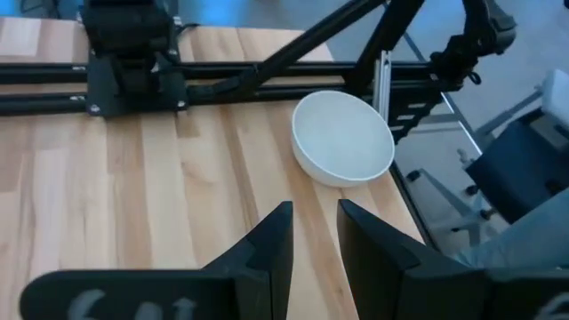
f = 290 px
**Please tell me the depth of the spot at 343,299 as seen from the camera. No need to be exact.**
353 mm

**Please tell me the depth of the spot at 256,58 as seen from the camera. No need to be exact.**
527 mm

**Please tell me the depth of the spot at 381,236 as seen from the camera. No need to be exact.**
74 mm

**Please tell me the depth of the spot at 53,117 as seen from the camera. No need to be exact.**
377 mm

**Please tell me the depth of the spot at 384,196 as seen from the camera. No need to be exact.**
448 mm

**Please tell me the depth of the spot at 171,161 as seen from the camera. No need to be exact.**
388 mm

